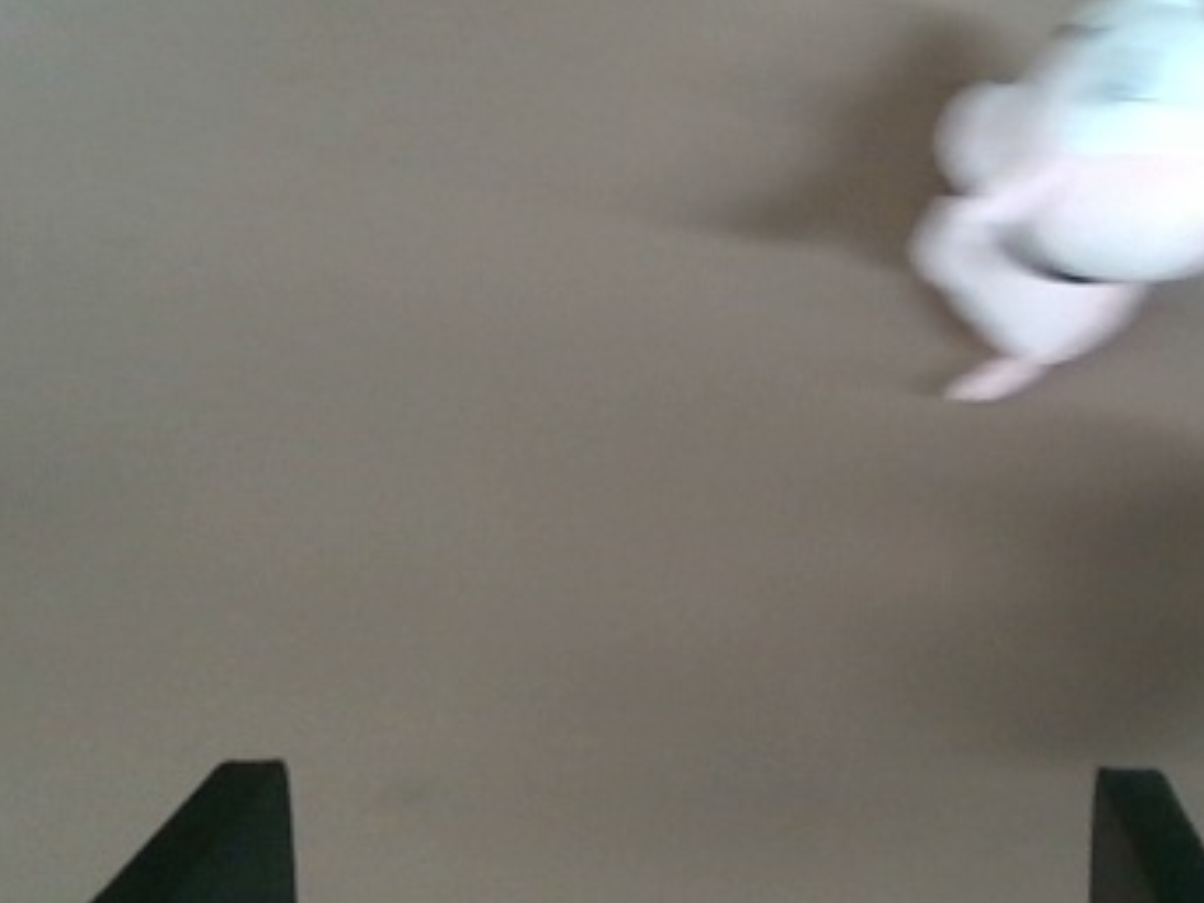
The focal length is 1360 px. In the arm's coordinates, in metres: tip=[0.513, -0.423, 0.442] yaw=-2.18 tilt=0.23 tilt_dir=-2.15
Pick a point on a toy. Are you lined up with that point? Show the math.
Toy: pixel (1111, 176)
Going straight down, the gripper lands at: (528, 398)
Gap right in the image ≈ 0.198 m
Gap up in the image ≈ 0.089 m
Image right, in the arm's axes = (cos(yaw), sin(yaw)) = (cos(-2.18), sin(-2.18)) = (-0.572, -0.820)
Image up, in the arm's axes = (-sin(yaw), cos(yaw)) = (0.820, -0.572)
Move = gap right × image right + gap up × image up = 0.198 × (-0.572, -0.820) + 0.089 × (0.820, -0.572) = (-0.040, -0.213) m
Goal = tip + move = (0.513, -0.423) + (-0.040, -0.213) = (0.473, -0.636) m
Length of the move = √((-0.040)² + (-0.213)²) = 0.217 m
Lined up (within 0.02 m)? 0.217 ≥ 0.02, so no
